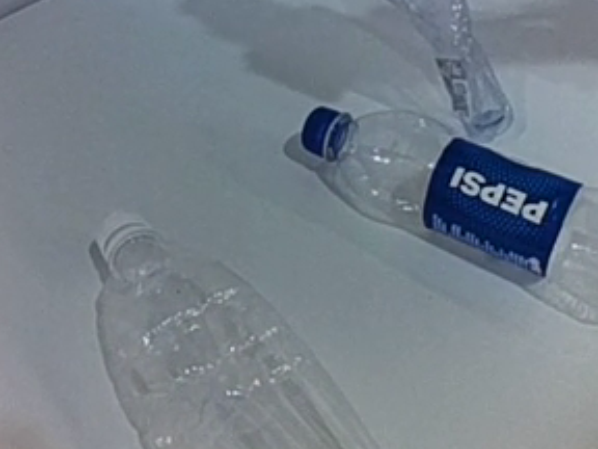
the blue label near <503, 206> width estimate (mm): 49
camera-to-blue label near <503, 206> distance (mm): 355
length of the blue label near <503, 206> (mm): 73
